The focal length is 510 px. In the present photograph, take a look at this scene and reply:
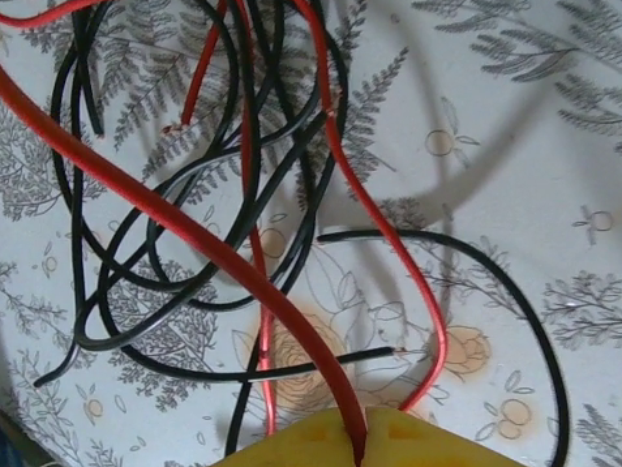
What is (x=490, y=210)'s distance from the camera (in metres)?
0.151

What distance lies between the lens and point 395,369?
16.8 cm

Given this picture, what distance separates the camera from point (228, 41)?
0.173m

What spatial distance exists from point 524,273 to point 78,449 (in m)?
0.203

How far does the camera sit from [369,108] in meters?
0.162

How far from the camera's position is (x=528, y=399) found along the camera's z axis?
0.499 feet

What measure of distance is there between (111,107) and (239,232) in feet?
0.289

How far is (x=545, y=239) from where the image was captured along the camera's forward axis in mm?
145

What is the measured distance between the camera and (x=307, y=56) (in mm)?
169

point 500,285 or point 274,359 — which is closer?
point 500,285

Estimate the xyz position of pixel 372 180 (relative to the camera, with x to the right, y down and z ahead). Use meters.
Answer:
(0.020, -0.017, 0.164)

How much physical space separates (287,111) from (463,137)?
2.27 inches

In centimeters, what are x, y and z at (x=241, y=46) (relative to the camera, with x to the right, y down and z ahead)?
(-2.2, -6.1, 16.8)

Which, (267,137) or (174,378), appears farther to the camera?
(174,378)

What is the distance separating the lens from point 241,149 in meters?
0.168

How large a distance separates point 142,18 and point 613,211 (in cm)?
17.3

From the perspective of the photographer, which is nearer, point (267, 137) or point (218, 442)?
point (267, 137)
